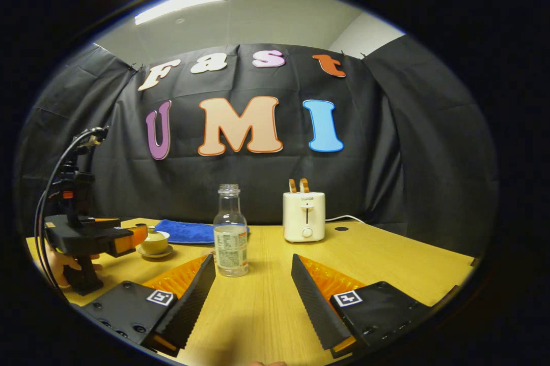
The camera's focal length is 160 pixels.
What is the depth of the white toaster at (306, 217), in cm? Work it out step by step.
Physical size ~ 12.1 cm
Opposite edges: (282, 217), (324, 217)
Apparent size = 324 - 282 = 42 px
Depth = focal length * physical size / apparent size = 160 * 12.1 / 42 = 46.1 cm
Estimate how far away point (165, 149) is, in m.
0.657
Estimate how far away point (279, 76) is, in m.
0.651
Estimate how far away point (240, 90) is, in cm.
66.2
